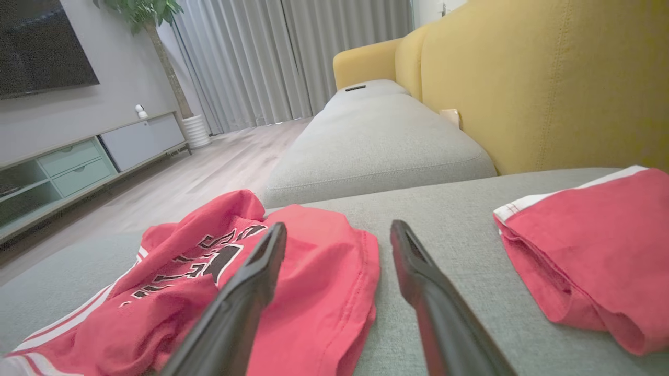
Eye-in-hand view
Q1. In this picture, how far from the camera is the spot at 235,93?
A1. roughly 3.63 m

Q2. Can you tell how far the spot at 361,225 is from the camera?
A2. roughly 0.31 m

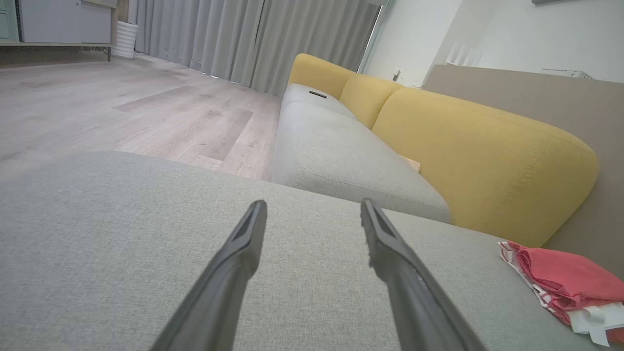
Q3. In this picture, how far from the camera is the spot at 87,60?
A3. roughly 2.04 m

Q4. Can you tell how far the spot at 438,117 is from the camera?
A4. roughly 1.05 m

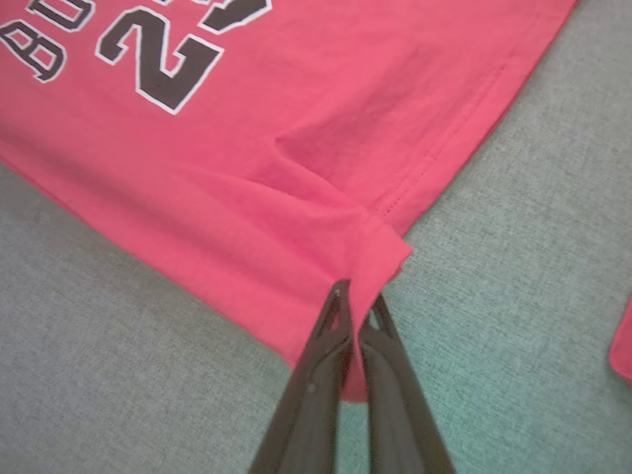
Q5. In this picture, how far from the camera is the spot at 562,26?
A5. roughly 0.16 m

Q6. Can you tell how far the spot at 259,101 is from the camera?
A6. roughly 0.17 m

